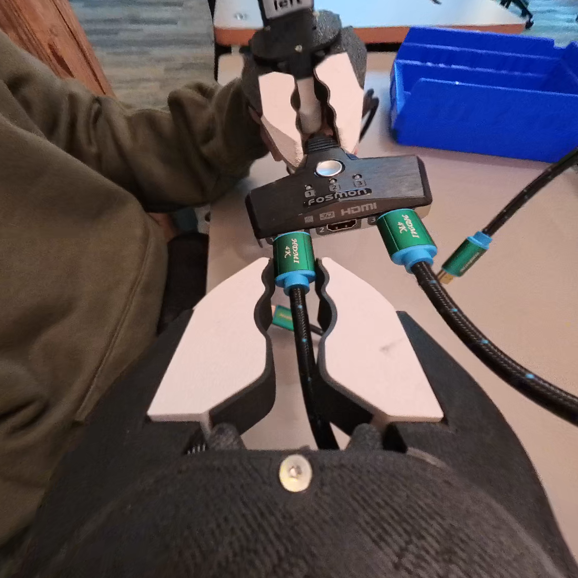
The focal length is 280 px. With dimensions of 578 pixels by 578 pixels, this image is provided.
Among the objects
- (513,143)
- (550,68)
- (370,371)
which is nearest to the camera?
(370,371)

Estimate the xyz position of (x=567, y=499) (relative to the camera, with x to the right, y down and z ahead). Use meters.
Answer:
(0.223, 0.168, 0.223)

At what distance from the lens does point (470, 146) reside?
442 mm

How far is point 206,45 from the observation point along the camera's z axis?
2378 millimetres

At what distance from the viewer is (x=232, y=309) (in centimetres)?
9.5

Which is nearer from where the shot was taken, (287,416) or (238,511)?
(238,511)

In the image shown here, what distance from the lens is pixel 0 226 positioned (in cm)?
20.5

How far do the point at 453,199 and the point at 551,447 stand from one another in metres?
0.31

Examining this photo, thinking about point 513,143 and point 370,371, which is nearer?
point 370,371

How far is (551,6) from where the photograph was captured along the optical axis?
9.839 feet

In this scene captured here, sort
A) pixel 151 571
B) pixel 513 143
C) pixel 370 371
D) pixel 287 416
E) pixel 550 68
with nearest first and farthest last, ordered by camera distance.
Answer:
pixel 151 571 → pixel 370 371 → pixel 287 416 → pixel 513 143 → pixel 550 68

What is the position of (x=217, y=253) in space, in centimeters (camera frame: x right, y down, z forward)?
(-8.8, -4.5, 34.5)

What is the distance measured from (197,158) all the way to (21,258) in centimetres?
19.9

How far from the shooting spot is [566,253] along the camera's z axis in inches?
13.77

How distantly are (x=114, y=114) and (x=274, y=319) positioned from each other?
30.1 centimetres

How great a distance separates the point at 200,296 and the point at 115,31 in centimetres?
353.7

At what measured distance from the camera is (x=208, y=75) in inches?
82.42

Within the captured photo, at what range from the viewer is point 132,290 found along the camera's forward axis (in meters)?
0.27

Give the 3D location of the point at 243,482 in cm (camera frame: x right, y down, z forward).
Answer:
(-0.8, 3.4, 5.0)

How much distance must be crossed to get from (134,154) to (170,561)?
38.0 cm

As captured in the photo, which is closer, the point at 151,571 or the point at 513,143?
the point at 151,571

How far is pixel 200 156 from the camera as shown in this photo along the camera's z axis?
32.8cm

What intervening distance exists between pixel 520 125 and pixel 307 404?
53.1 cm
